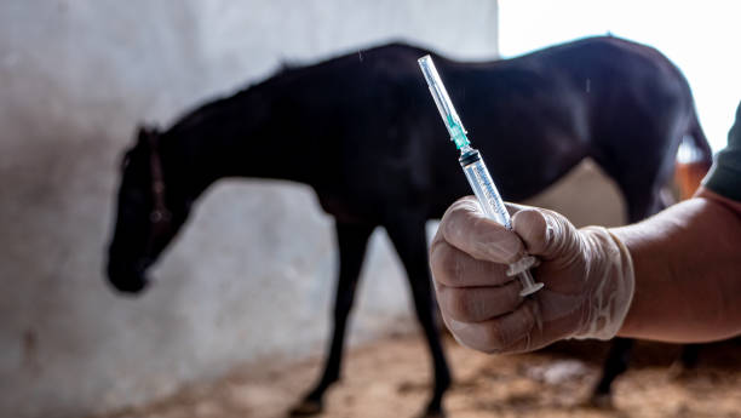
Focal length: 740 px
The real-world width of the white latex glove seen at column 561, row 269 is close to 9 centimeters.
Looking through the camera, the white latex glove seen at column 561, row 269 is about 46 centimeters away.
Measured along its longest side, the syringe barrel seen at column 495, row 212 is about 9 centimeters.
